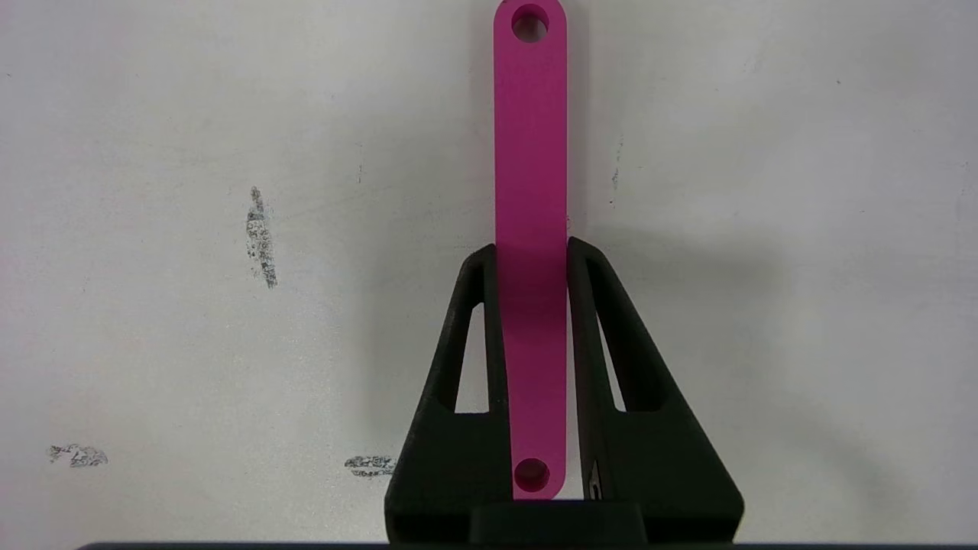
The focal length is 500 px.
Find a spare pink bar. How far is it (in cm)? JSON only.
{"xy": [531, 229], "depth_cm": 12.3}
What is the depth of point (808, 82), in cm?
12.7
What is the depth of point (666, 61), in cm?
12.8
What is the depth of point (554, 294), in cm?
12.5
